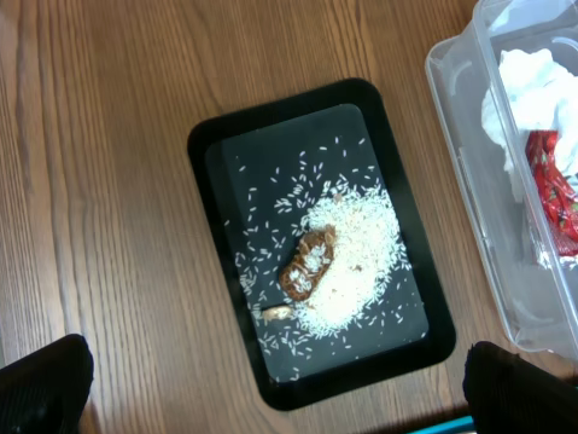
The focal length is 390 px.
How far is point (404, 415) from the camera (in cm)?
38.6
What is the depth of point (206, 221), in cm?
39.3
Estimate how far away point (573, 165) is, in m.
0.379
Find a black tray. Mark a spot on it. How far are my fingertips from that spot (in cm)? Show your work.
Where the fingertips would meet: at (276, 358), depth ≈ 9.5 cm
Black tray: at (252, 140), depth ≈ 39.6 cm
Forward = object depth − fingertip depth = 39.6 − 9.5 = 30.1 cm
Right of the fingertips ≈ -2.7 cm
Down from the fingertips ≈ -11.3 cm
Distance = √(forward² + right² + down²) = √(30.1² + (-2.7)² + (-11.3)²) = 32.3 cm
